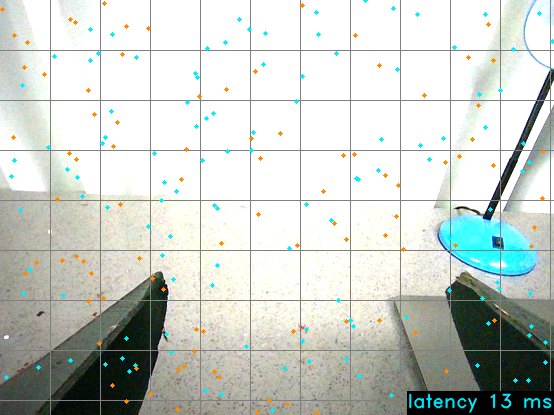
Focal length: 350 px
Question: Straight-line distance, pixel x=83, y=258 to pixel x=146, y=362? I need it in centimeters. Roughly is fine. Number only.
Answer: 46

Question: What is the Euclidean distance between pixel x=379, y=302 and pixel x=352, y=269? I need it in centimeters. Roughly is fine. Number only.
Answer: 7

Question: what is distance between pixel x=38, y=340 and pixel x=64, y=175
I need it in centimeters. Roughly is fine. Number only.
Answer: 39

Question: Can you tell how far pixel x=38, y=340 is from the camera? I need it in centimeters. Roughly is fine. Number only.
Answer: 37

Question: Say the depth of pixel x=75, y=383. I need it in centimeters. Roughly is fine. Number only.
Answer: 6

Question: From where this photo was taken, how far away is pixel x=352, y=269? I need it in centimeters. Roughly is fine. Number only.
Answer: 49

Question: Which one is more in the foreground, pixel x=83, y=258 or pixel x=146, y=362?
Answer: pixel x=146, y=362

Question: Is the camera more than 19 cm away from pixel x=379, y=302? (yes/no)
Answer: Yes

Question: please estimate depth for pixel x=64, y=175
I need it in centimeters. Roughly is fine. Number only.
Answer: 66

